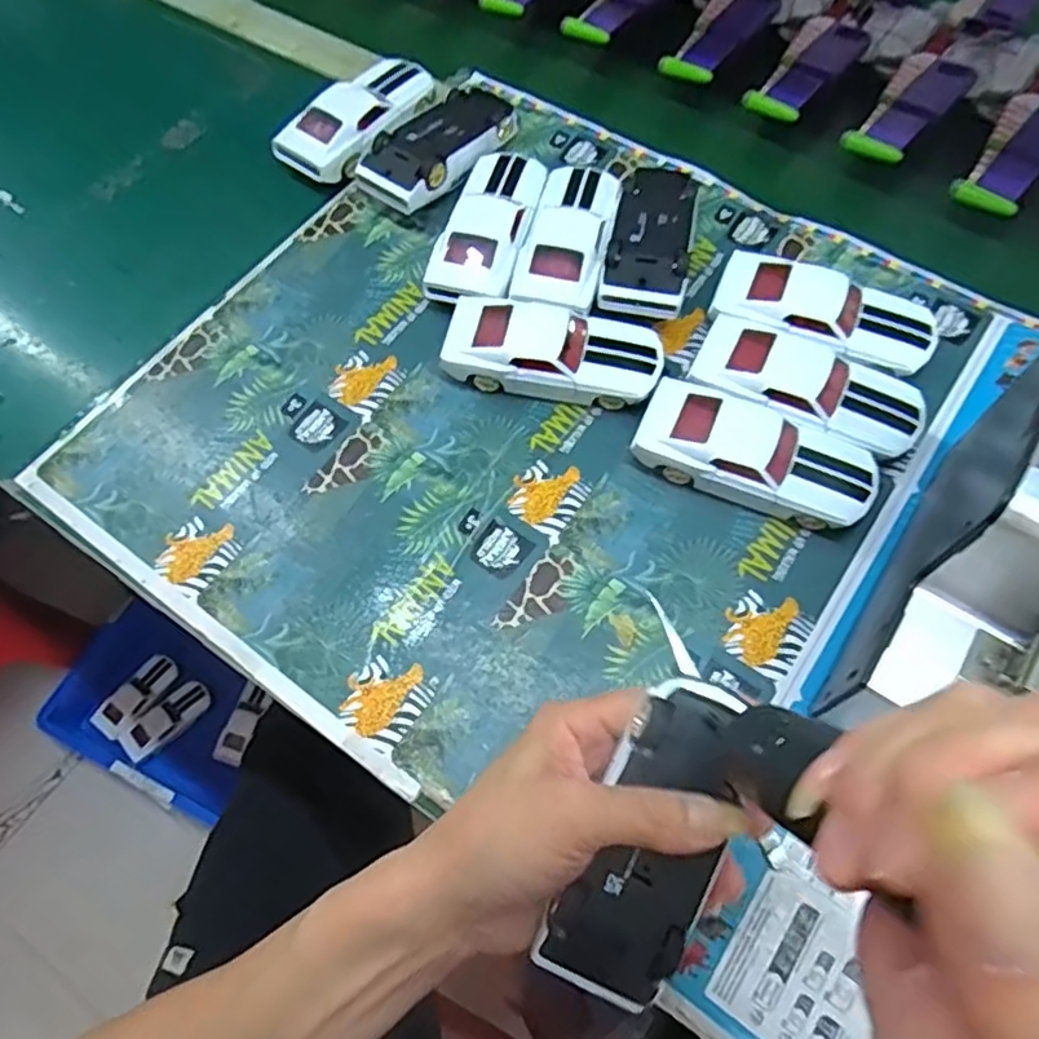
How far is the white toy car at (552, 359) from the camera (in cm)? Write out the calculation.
Edges: (444, 338), (663, 368)
Actual size ~ 13.4 cm
Size in pixels = sqrt((663 - 444)**2 + (368 - 338)**2) = 221 px
Focal length ~ 740 px
Depth = focal length * actual size / size in pixels = 740 * 13.4 / 221 = 44.9 cm
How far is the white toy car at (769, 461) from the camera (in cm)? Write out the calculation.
Edges: (641, 417), (876, 498)
Actual size ~ 13.9 cm
Size in pixels = sqrt((876 - 641)**2 + (498 - 417)**2) = 249 px
Depth = focal length * actual size / size in pixels = 740 * 13.9 / 249 = 41.3 cm
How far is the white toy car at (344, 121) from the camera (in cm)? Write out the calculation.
Edges: (298, 172), (417, 62)
Actual size ~ 11.8 cm
Size in pixels = sqrt((417 - 298)**2 + (172 - 62)**2) = 162 px
Depth = focal length * actual size / size in pixels = 740 * 11.8 / 162 = 53.9 cm
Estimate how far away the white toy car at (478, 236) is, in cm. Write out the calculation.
Edges: (506, 151), (453, 303)
Actual size ~ 10.7 cm
Size in pixels = sqrt((506 - 453)**2 + (303 - 151)**2) = 161 px
Depth = focal length * actual size / size in pixels = 740 * 10.7 / 161 = 49.2 cm
